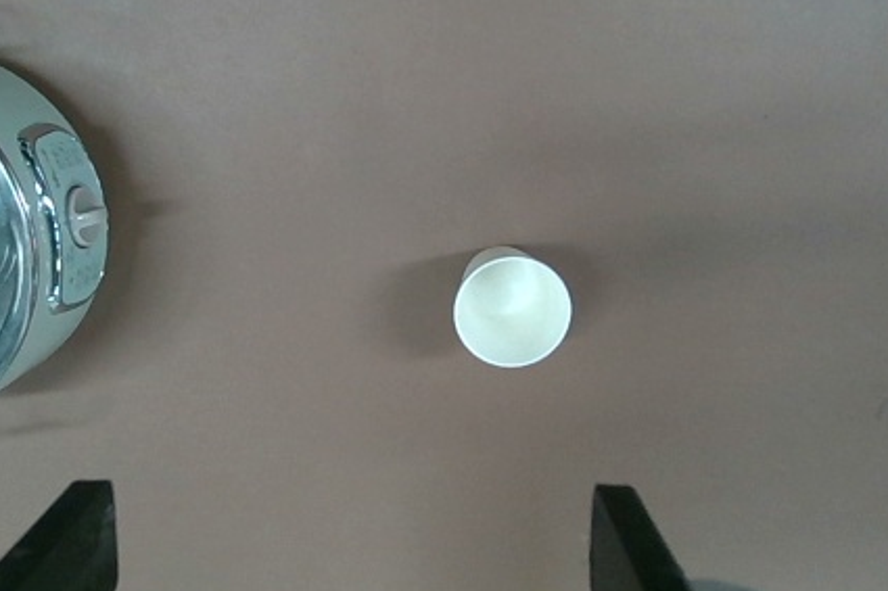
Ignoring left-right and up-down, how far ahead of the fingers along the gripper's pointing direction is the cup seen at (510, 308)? Approx. 36.8 centimeters.
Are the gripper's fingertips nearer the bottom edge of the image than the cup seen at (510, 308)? Yes.
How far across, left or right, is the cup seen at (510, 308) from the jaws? Roughly 8.0 centimeters to the right.
